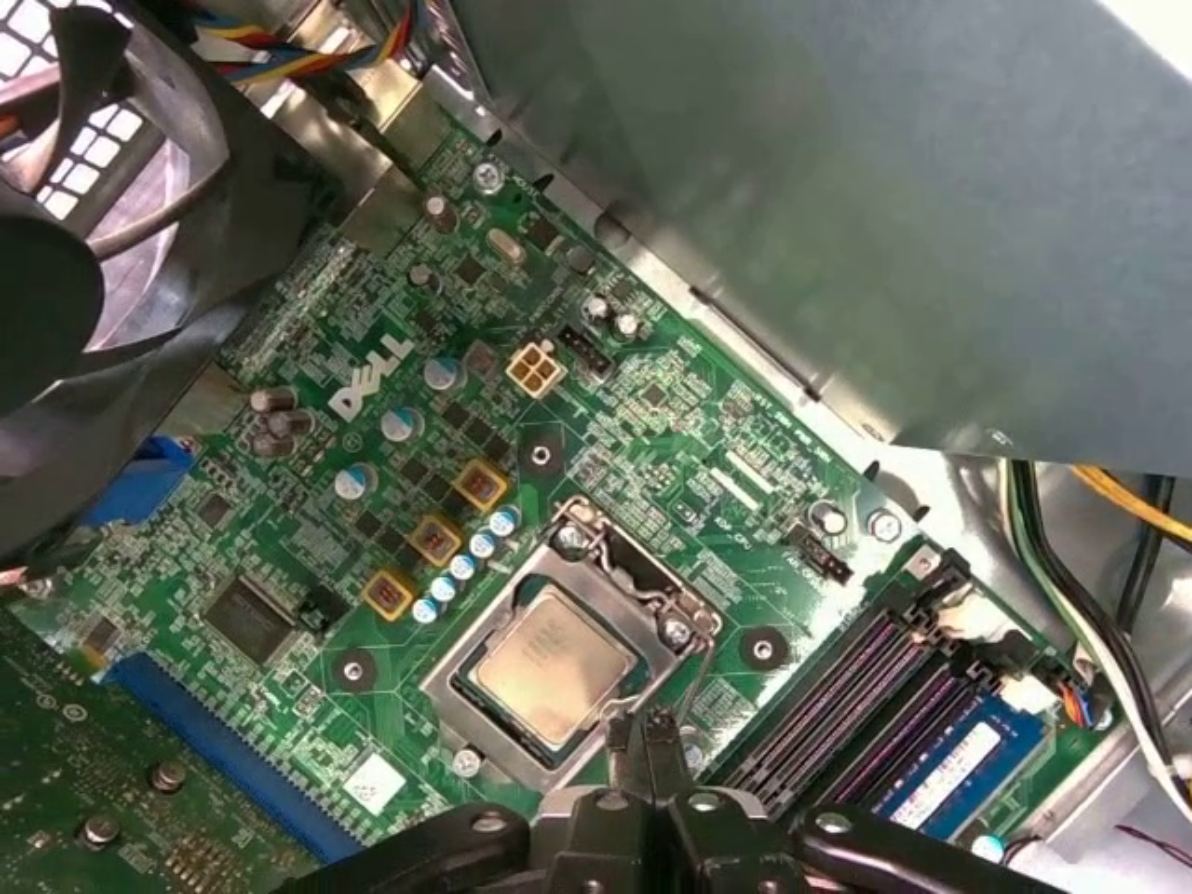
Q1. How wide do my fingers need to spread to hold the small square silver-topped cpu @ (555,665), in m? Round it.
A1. roughly 0.03m

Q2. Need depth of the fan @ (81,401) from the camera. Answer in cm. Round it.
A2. About 13cm.

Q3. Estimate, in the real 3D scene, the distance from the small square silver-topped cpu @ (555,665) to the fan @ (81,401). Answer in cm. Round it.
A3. About 12cm, straight-line.

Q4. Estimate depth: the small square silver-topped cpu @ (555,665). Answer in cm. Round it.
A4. Its depth is about 18cm.

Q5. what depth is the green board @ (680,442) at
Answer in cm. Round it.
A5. Maybe 19cm.

